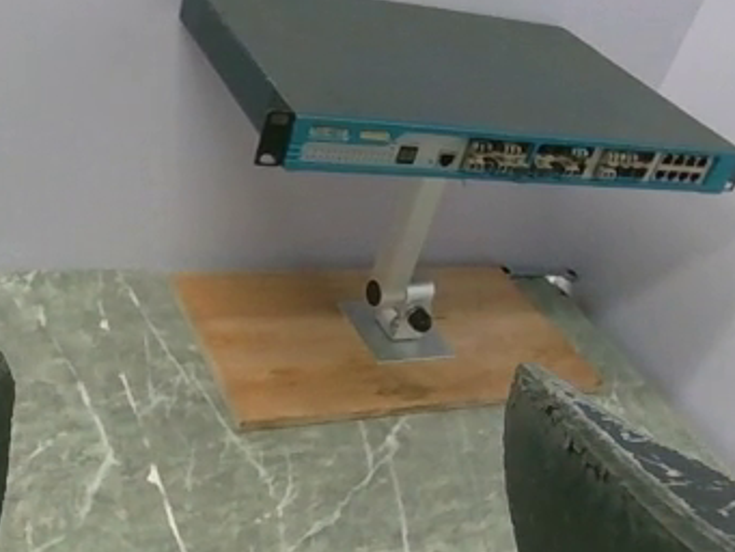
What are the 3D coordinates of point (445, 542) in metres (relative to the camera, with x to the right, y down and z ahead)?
(0.063, 0.223, 0.788)

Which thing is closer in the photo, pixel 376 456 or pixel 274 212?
pixel 376 456

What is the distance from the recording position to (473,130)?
707mm

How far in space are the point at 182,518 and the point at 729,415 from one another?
643 millimetres

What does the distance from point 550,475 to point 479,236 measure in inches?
41.43

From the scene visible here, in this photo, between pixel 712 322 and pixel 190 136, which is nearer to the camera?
pixel 190 136

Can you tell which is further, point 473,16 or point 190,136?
point 473,16

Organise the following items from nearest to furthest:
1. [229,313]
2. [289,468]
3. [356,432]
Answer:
[289,468] < [356,432] < [229,313]

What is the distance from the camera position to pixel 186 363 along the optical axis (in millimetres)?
874

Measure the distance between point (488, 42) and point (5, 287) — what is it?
52.6cm

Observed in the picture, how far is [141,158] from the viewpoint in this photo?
2.974 feet

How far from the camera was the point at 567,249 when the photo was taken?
1248 mm

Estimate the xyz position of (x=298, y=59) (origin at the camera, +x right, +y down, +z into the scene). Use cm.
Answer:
(-5.5, -16.8, 71.9)

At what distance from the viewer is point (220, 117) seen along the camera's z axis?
0.923 m

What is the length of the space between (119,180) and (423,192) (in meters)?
0.301

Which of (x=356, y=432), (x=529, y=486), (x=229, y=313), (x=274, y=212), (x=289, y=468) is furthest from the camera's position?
(x=274, y=212)

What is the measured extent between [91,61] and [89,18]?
4.0 centimetres

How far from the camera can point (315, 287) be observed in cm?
102.5

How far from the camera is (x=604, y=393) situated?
105.1cm

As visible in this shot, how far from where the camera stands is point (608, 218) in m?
1.219

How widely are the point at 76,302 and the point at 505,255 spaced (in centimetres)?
55.6

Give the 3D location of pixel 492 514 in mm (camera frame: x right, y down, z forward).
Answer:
(109, 211, 837)

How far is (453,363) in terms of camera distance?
0.994 metres
